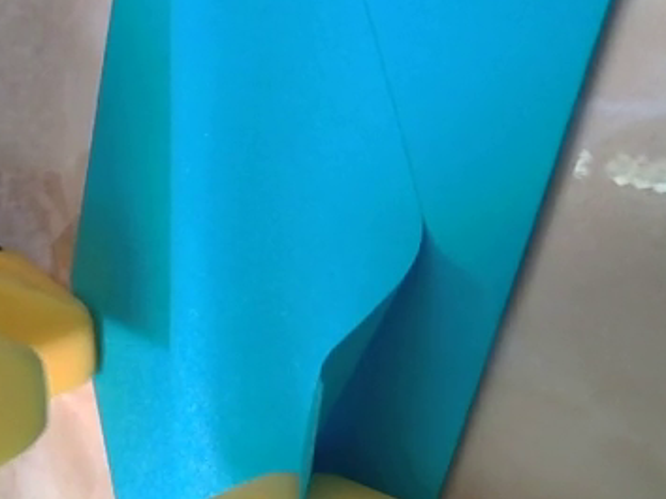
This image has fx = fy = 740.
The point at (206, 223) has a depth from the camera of 112 mm.
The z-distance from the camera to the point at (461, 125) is 77 mm.
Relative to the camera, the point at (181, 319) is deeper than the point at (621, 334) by 50 mm.
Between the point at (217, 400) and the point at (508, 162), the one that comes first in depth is the point at (508, 162).
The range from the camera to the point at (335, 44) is 90 mm.
